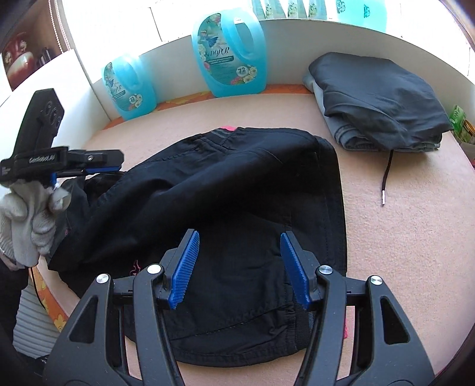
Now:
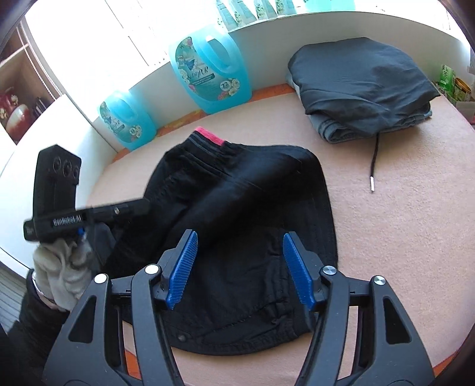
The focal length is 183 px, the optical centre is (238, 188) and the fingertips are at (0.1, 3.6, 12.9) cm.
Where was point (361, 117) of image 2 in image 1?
[381, 130]
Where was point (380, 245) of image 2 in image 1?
[386, 260]
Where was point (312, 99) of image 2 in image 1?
[336, 101]
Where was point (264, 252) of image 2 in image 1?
[265, 250]
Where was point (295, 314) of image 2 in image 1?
[298, 324]
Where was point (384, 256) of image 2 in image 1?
[389, 271]
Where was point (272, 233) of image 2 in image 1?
[278, 229]
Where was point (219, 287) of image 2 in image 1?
[208, 284]
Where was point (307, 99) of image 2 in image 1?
[331, 100]
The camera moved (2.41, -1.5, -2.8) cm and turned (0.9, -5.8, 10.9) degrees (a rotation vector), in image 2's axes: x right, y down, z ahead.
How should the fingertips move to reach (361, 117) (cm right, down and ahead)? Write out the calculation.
Same point in image 1: (381, 130)
Lens distortion: too large to triangulate
Depth by eye: about 18.0 cm
Right of the camera: about 15.6 cm
Down from the camera: about -9.0 cm
From the fingertips = (right, down, depth) - fingertips = (15.6, -9.0, 18.0) - (0.1, 3.6, 12.9) = (15.5, -12.6, 5.1) cm
Between the fingers? no
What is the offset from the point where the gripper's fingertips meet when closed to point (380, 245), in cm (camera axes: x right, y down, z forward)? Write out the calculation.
Same point in image 1: (386, 260)
Lens distortion: too large to triangulate
Depth by eye: about 13.3 cm
Right of the camera: about 14.0 cm
Down from the camera: about 5.6 cm
From the fingertips = (right, down, depth) - fingertips = (14.0, 5.6, 13.3) - (0.1, 3.6, 12.9) = (13.9, 2.0, 0.4) cm
Between the fingers? no
